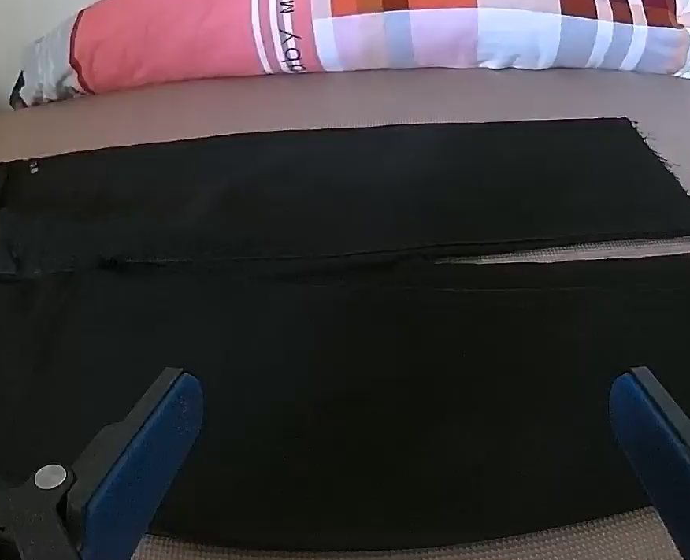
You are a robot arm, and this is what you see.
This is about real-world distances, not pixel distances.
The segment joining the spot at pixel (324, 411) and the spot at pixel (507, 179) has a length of 10in.
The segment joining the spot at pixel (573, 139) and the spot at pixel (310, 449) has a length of 15in.
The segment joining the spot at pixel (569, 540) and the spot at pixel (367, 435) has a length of 5in.
